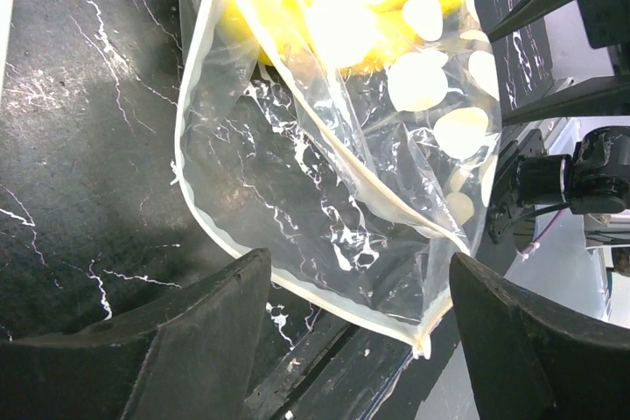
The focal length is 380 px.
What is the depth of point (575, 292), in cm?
69.5
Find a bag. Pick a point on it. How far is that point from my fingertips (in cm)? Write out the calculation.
Where the fingertips would meet: pixel (358, 258), depth ~ 14.9 cm
Bag: pixel (297, 187), depth ~ 25.2 cm
Forward = object depth - fingertip depth = 25.2 - 14.9 = 10.3 cm
Right of the fingertips ~ -4.2 cm
Down from the fingertips ~ -3.5 cm
Distance = sqrt(forward**2 + right**2 + down**2) = sqrt(10.3**2 + (-4.2)**2 + (-3.5)**2) = 11.7 cm
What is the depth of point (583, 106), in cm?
22.6
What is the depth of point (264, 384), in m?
0.238
